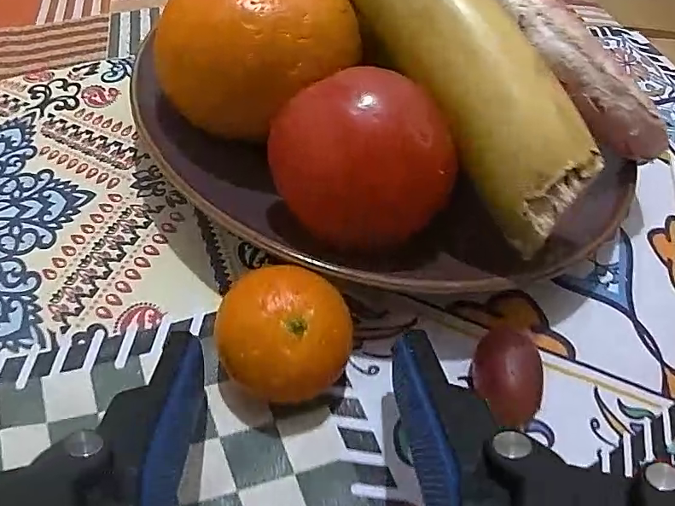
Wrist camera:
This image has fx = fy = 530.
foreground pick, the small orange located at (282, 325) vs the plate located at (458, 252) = small orange
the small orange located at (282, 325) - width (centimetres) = 3.2
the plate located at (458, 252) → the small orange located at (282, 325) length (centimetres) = 5.9
